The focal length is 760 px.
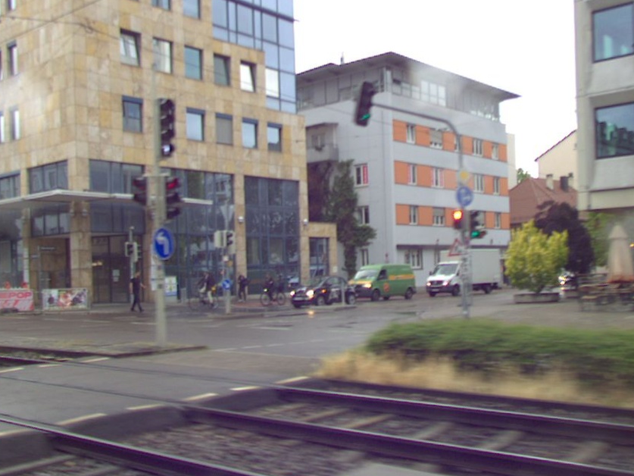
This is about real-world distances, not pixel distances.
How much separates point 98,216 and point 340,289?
41.2ft

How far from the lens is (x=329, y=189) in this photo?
197ft

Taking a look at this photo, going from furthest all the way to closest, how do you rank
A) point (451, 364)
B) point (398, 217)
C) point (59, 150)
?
point (398, 217) > point (59, 150) > point (451, 364)

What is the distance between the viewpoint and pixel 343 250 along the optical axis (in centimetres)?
5907

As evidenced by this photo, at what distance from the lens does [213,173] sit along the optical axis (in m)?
42.4

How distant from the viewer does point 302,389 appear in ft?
30.9

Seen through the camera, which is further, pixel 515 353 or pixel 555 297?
pixel 555 297

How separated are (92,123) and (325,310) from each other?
47.9 ft

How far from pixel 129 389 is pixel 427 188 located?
171 feet

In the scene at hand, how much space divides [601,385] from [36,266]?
116 feet

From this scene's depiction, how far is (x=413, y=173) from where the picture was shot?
2353 inches

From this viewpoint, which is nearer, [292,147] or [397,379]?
[397,379]

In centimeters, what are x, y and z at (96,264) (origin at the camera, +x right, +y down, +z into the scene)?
(-1222, 143, 4169)

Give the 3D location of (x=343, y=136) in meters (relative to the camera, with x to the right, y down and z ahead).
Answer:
(2.08, -7.68, 59.29)

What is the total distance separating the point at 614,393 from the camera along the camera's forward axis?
8.01m

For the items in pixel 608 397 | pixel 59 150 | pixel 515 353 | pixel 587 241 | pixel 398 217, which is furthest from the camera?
pixel 398 217

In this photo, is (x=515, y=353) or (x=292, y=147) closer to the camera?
(x=515, y=353)

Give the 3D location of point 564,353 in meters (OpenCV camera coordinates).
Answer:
(2.75, 1.25, 8.38)

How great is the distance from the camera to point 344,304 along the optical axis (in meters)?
33.9

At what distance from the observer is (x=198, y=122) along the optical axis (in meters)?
42.8

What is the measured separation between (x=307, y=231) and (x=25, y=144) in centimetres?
1773

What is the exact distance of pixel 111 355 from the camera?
13116 millimetres

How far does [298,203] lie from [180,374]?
37.1 metres
